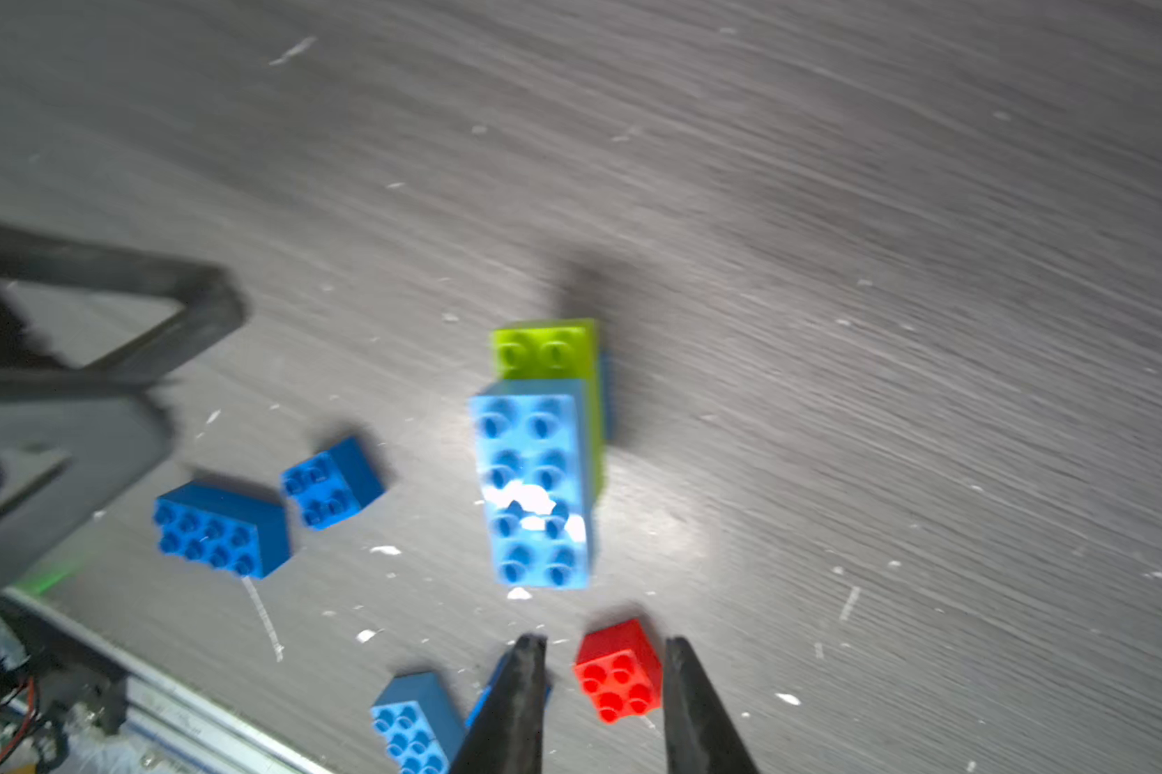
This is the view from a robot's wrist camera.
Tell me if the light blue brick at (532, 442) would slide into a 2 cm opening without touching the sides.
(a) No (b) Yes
a
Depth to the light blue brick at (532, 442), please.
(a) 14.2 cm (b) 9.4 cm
a
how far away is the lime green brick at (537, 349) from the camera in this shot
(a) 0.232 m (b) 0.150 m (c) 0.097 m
b
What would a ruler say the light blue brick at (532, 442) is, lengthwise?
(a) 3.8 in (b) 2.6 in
b
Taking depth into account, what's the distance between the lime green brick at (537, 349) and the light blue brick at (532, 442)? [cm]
2.8 cm
